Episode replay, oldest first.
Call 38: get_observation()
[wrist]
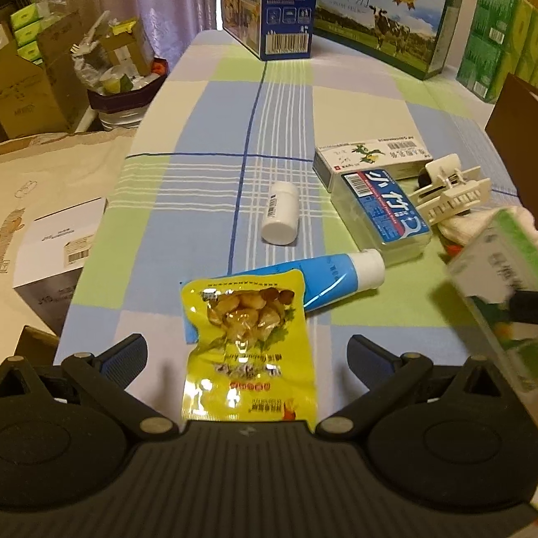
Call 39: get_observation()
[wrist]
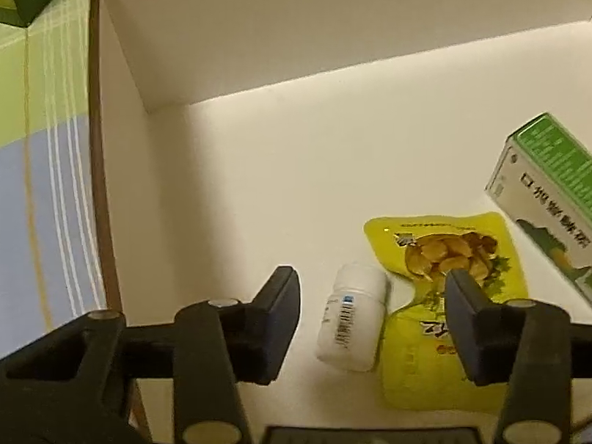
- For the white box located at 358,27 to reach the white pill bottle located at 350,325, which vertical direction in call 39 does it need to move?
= down
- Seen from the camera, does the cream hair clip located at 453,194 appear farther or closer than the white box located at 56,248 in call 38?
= closer
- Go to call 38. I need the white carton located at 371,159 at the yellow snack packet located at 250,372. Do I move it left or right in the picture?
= left
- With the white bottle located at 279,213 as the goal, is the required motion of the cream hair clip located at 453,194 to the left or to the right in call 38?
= left
